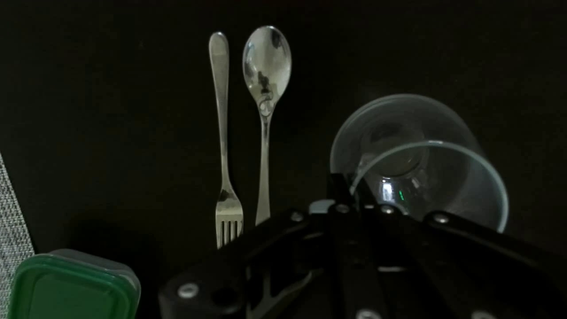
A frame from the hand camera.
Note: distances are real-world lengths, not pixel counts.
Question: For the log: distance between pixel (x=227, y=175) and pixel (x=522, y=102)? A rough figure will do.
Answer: about 230mm

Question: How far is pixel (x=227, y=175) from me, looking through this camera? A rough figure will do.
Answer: about 252mm

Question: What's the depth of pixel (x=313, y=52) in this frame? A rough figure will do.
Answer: about 228mm

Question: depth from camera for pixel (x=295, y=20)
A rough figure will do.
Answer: about 220mm

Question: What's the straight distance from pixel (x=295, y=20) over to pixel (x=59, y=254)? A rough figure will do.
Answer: about 246mm

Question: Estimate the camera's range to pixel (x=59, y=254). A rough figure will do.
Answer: about 247mm

